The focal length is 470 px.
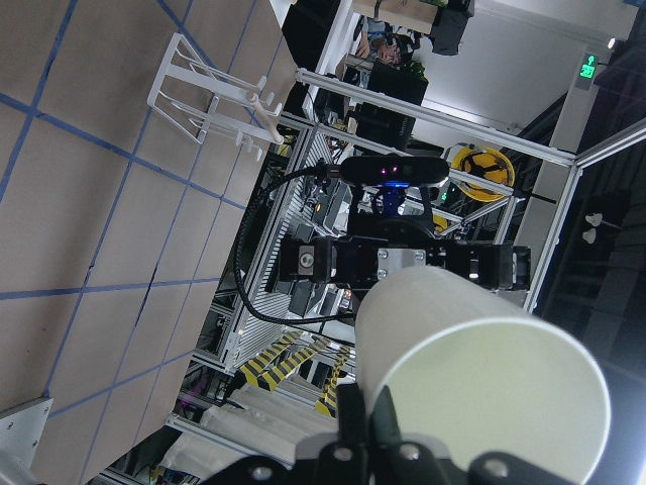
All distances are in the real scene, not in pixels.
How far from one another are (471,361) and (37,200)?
2.039ft

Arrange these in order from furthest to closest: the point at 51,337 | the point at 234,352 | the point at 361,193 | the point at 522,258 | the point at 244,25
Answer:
1. the point at 234,352
2. the point at 244,25
3. the point at 51,337
4. the point at 361,193
5. the point at 522,258

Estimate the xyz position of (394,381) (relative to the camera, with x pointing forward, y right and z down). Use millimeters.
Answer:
(204, 30, 60)

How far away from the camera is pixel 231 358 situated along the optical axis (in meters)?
2.057

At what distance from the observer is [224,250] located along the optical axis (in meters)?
1.433

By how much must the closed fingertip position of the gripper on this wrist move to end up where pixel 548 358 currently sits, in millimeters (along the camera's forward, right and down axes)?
(4, 66, -17)

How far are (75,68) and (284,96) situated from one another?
90.1 cm

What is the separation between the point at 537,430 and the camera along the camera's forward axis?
165mm

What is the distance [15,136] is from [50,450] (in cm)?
61.6

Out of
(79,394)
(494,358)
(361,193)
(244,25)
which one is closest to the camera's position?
(494,358)

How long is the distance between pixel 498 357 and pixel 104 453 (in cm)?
117.7

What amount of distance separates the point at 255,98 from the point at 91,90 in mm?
238

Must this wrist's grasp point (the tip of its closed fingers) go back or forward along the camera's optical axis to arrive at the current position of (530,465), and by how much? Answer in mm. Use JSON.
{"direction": "back", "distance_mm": 54}

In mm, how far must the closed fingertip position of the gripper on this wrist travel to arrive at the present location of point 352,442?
42

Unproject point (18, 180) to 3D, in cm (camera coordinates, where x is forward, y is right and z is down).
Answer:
(57.6, -37.9, -7.9)

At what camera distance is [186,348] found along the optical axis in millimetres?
1409

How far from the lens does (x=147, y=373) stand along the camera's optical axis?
1192mm

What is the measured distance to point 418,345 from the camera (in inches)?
5.25

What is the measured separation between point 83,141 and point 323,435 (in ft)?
2.190

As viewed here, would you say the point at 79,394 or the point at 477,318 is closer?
the point at 477,318

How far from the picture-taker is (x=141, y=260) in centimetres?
95.4

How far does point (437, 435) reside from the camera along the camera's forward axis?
0.187 m

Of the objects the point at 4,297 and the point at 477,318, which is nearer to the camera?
the point at 477,318

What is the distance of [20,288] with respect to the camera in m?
0.647

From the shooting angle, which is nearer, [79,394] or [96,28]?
[96,28]

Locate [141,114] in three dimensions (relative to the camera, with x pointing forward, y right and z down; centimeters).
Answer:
(77.8, -30.6, -21.5)

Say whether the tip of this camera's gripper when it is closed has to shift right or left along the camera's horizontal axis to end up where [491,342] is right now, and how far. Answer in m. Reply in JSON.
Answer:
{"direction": "right", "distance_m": 0.056}
